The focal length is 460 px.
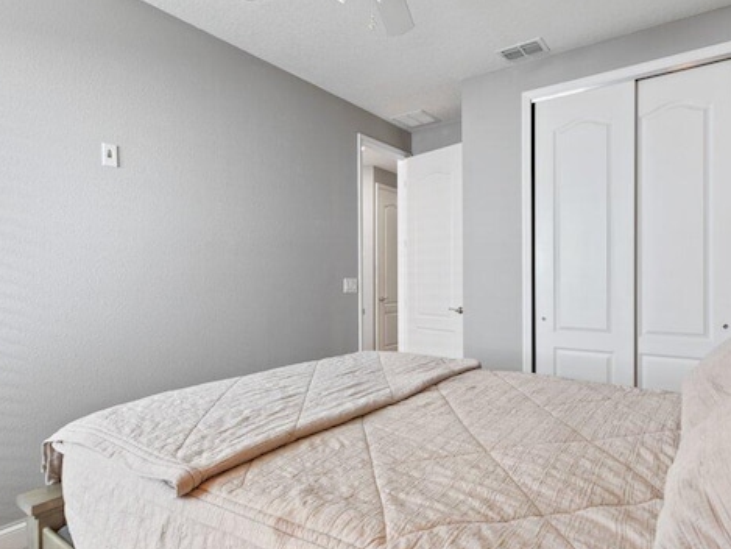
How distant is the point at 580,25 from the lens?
256 centimetres

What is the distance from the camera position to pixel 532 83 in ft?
9.85

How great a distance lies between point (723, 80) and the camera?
2406mm

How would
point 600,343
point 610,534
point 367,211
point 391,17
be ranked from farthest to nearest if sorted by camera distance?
point 367,211 → point 600,343 → point 391,17 → point 610,534

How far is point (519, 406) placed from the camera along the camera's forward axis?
4.54 ft

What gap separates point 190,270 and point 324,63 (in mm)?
1596

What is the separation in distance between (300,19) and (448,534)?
8.46 ft

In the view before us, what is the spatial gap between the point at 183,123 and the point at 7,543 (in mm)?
2052

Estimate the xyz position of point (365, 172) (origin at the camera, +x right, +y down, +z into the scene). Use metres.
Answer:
(0.00, -1.15, 5.20)

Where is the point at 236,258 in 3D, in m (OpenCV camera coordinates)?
(-0.78, -0.10, 2.81)

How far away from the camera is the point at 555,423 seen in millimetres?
1219

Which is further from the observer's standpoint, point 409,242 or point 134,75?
point 409,242

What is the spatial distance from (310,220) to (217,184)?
0.79 meters

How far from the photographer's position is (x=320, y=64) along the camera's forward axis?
9.99ft

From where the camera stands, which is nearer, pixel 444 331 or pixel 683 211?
pixel 683 211

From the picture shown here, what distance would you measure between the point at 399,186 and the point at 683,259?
227cm

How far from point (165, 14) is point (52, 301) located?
159 centimetres

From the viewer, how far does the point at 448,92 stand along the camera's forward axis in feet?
11.5

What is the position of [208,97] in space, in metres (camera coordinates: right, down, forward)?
(-0.91, -1.02, 2.68)

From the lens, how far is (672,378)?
2580 millimetres

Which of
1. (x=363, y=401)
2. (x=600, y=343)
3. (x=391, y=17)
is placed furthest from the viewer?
(x=600, y=343)

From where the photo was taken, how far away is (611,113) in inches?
108
